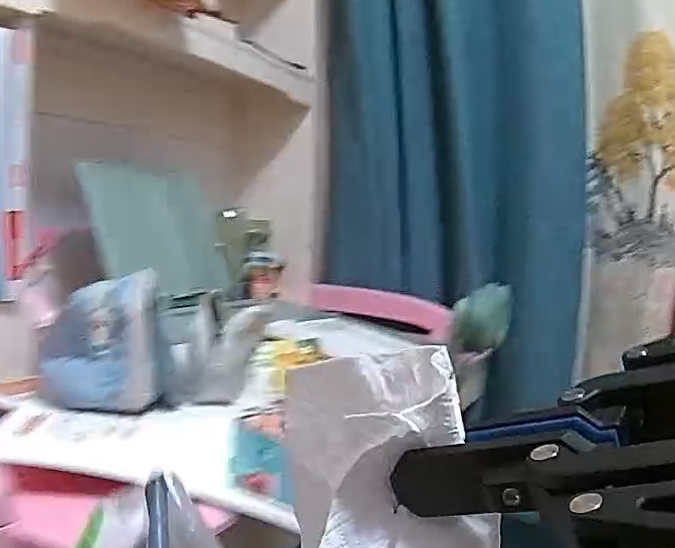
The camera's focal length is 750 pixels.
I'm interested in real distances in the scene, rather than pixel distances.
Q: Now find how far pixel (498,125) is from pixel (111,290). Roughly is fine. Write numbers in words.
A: ninety-nine centimetres
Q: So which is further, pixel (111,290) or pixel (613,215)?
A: pixel (613,215)
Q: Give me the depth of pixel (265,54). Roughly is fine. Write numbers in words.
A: one hundred twenty-five centimetres
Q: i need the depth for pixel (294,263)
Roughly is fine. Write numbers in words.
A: one hundred forty-six centimetres
